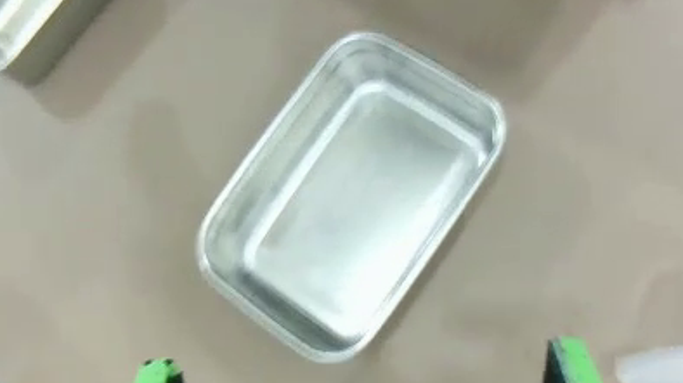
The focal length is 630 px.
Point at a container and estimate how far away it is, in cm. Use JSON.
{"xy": [371, 162], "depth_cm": 43.1}
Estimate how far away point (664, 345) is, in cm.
37.0
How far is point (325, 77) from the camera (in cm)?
41.2
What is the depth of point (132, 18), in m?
0.497
